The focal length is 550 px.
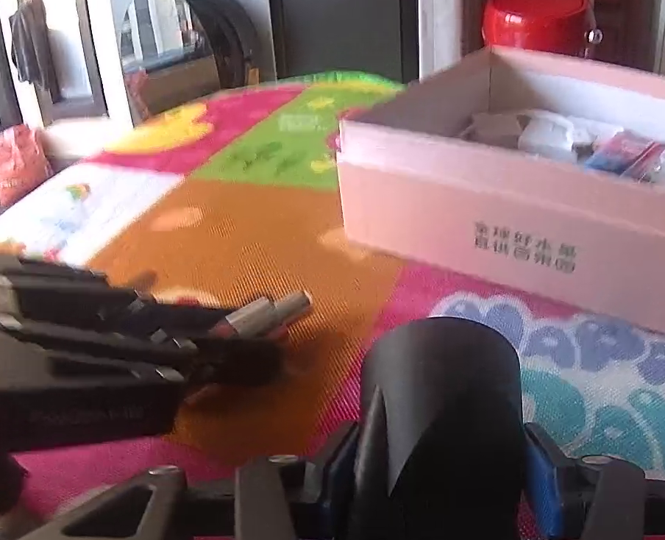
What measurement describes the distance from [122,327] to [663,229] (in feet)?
0.716

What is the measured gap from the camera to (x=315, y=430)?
199 mm

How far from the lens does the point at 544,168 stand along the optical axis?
0.210 metres

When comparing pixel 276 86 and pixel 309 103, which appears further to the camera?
pixel 276 86

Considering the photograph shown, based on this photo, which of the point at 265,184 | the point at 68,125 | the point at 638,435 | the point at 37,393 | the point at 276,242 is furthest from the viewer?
the point at 68,125

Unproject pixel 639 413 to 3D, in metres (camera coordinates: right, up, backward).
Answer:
(0.116, -0.055, -0.181)

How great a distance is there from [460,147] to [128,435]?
0.173 meters

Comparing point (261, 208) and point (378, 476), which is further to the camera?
point (261, 208)

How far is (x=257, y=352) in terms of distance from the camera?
0.216 m

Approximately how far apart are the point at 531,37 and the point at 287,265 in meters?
1.054

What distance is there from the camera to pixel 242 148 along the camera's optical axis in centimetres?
43.9

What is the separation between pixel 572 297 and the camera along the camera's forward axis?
0.231 m

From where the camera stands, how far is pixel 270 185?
1.236 ft

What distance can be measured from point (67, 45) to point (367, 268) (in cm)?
212.3

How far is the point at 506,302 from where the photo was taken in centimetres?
24.4

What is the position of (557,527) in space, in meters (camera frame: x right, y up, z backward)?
(0.039, -0.046, -0.083)

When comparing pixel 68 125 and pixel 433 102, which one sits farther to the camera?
pixel 68 125

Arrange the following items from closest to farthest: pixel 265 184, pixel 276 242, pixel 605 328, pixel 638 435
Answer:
pixel 638 435 → pixel 605 328 → pixel 276 242 → pixel 265 184

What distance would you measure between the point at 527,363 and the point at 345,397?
0.076 meters

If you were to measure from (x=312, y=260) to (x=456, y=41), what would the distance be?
1.121 meters

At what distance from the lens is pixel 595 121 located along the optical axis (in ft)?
1.149

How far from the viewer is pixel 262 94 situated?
563 mm

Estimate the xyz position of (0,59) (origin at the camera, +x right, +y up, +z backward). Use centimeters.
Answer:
(-147.1, 90.1, -192.4)
